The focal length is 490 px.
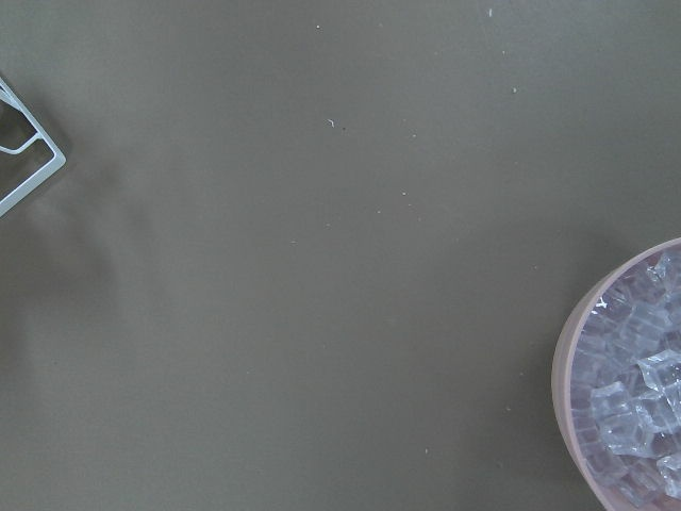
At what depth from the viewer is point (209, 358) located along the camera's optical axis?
15.46 inches

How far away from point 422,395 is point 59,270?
31.0 centimetres

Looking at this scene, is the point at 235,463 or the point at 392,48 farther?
the point at 392,48

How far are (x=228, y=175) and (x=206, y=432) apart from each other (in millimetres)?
206

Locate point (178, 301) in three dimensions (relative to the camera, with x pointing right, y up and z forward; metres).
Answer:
(-0.131, -0.035, 0.398)

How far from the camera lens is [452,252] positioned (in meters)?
0.397

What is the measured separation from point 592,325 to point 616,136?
17.9cm

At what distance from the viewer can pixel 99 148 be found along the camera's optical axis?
413 mm

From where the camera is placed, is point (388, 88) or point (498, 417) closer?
point (498, 417)

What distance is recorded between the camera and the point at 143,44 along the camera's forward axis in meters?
0.422

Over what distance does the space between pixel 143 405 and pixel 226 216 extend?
163mm

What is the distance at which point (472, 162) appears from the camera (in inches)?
15.92

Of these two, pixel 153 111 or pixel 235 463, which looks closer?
pixel 235 463

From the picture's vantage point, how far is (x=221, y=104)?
16.33 inches

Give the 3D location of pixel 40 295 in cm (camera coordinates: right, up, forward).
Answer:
(-24.4, -3.0, 40.2)

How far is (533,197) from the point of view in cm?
40.0

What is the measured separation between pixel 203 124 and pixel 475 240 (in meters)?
0.243

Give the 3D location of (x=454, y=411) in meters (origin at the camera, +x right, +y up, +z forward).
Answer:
(0.088, -0.119, 0.383)

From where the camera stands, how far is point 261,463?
1.257 feet

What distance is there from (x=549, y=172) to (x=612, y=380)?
0.558 feet

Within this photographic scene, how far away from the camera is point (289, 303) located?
396 millimetres
